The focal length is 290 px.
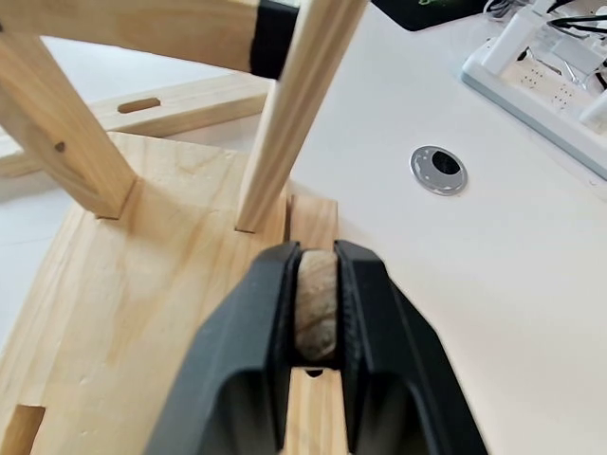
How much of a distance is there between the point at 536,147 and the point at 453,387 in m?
0.32

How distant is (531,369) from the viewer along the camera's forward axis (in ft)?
0.62

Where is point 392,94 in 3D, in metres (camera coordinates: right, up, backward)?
(0.081, 0.143, -0.282)

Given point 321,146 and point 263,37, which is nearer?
point 263,37

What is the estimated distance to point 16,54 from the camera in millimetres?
85

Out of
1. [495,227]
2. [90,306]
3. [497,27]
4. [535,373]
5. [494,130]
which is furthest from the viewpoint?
[497,27]

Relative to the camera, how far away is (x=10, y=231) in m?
0.18

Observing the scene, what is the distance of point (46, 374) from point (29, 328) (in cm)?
2.3

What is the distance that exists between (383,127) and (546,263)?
0.566 feet

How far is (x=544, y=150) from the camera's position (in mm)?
283

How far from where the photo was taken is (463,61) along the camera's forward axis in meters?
0.33

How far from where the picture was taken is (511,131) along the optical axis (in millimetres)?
286

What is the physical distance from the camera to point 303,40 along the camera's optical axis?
0.07 m

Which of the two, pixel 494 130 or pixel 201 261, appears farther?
pixel 494 130

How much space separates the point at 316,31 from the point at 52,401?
161 millimetres

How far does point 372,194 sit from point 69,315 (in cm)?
19.8

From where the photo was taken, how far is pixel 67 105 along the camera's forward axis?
11.1cm

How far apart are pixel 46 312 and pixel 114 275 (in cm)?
3.0

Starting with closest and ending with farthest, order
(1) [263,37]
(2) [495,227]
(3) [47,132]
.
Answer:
(1) [263,37] → (3) [47,132] → (2) [495,227]

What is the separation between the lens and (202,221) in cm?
15.3

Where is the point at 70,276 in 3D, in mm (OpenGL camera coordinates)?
(-112, -17, -135)

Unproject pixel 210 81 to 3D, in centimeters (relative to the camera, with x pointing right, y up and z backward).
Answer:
(-8.0, 12.8, -23.1)

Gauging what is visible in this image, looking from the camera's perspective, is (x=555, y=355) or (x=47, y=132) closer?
(x=47, y=132)
